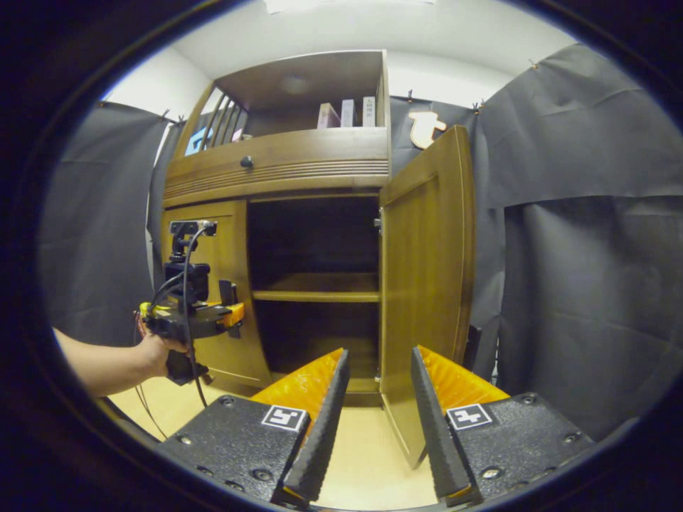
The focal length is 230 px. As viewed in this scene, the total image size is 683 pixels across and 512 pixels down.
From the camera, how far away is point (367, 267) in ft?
2.597

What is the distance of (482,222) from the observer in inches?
40.07

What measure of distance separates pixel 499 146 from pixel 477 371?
4.808 ft

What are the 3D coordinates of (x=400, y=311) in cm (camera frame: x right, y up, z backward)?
(7.8, -8.4, -29.0)

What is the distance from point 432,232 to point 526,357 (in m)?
0.991

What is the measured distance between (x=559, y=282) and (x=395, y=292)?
0.689 metres

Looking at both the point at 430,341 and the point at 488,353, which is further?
the point at 488,353

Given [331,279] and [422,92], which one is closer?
[331,279]

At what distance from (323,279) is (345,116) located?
660 mm

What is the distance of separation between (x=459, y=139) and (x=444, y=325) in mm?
154

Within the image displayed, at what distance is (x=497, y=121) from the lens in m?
0.785

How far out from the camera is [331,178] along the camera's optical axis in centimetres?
41.9

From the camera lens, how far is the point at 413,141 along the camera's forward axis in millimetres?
1111

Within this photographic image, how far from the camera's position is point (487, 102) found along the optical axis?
0.821 meters

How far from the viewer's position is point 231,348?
0.475m

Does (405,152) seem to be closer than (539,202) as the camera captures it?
No

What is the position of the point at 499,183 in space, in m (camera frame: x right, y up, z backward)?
(0.777, 0.429, -0.895)

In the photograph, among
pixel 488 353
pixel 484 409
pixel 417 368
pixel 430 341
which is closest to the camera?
pixel 484 409

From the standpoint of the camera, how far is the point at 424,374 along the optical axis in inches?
3.90

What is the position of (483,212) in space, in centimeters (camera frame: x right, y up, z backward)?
(74.3, 27.3, -101.8)

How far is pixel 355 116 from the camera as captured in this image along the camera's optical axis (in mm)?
708

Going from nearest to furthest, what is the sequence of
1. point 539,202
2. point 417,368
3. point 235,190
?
point 417,368, point 235,190, point 539,202

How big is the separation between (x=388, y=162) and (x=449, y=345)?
15.61 inches
